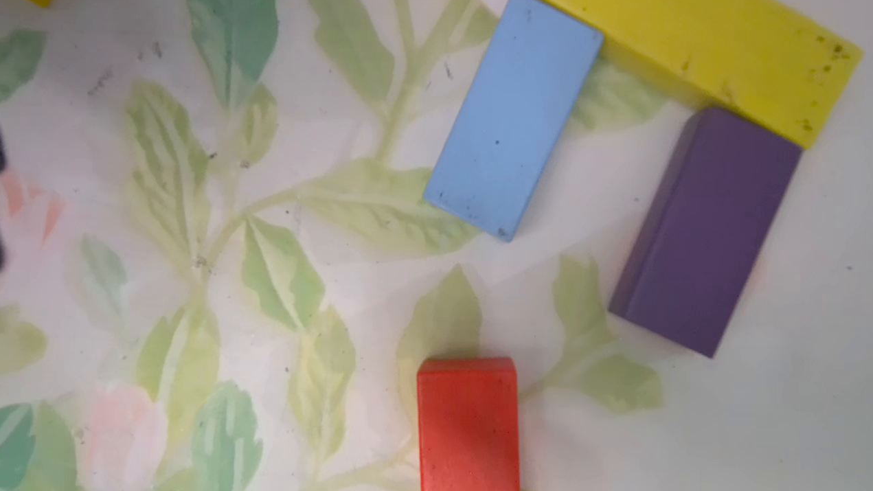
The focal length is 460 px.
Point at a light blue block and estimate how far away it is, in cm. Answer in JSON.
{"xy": [512, 116], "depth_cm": 13.0}
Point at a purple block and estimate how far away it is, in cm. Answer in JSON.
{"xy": [707, 233], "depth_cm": 12.9}
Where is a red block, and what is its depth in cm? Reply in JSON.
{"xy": [472, 467], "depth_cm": 13.3}
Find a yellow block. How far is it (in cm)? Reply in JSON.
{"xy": [696, 17], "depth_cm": 12.6}
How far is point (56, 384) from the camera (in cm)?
15.5
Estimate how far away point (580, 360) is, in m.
0.147
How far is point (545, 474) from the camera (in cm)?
15.0
